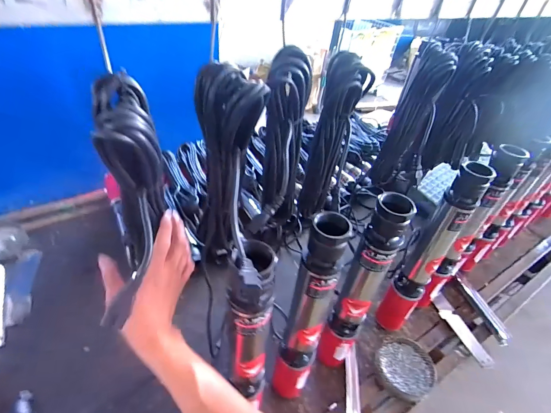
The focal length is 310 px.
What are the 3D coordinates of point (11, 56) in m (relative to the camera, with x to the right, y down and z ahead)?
(-1.663, -0.944, 1.925)

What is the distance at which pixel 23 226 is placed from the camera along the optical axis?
1.007 m

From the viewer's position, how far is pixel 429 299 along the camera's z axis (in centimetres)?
95.4

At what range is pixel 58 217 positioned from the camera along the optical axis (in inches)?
42.31

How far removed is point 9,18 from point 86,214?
976mm

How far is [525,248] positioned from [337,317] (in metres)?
1.071

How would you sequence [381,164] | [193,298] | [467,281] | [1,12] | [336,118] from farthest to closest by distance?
[467,281] > [193,298] > [381,164] > [336,118] > [1,12]

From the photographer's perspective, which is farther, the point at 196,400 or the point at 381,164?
the point at 381,164

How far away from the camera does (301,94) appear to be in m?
0.419

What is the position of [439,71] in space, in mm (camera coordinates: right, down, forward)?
(321, -266, 600)

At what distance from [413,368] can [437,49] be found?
77.3 cm

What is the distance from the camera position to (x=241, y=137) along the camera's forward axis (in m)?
0.420

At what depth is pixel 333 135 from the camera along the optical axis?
0.535 metres

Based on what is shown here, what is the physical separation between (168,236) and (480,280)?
3.847 feet

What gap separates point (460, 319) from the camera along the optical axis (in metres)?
0.947

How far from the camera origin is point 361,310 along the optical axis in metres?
0.620

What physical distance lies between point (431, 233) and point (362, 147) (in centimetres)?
87.0

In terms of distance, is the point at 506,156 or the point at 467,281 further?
the point at 467,281

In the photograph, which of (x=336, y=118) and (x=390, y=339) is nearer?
(x=336, y=118)

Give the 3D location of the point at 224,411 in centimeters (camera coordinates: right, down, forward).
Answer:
(-6.0, 24.0, 35.9)

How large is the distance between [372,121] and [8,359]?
2.032m

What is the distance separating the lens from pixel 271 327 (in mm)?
807

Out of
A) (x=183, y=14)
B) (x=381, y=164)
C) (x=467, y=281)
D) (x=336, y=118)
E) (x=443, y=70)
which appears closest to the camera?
(x=183, y=14)
